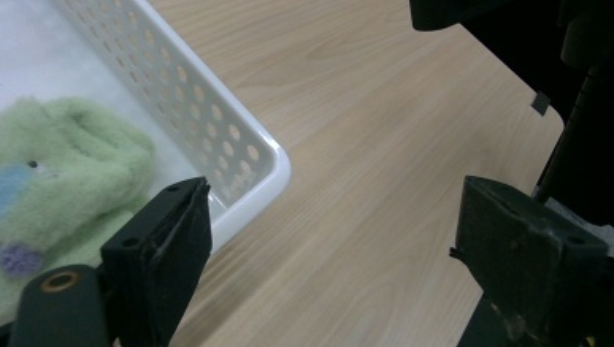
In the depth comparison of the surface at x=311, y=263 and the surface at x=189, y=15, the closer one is the surface at x=311, y=263.
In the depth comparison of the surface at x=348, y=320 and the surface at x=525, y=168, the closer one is the surface at x=348, y=320.
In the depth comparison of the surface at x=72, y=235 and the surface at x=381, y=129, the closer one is the surface at x=72, y=235.
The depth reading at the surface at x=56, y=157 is 17 centimeters.
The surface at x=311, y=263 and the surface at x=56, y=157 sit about 16 centimeters from each other.
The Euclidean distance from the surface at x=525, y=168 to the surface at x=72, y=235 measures 41 centimeters.
